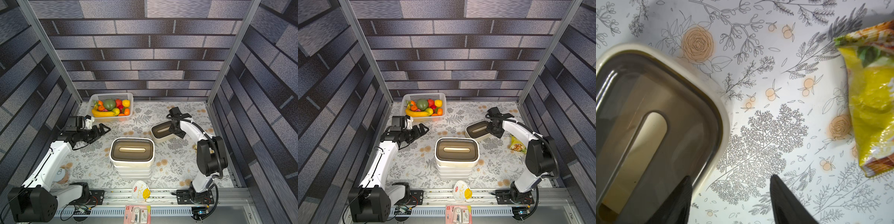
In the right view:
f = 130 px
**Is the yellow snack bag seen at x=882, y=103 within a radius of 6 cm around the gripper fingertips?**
no

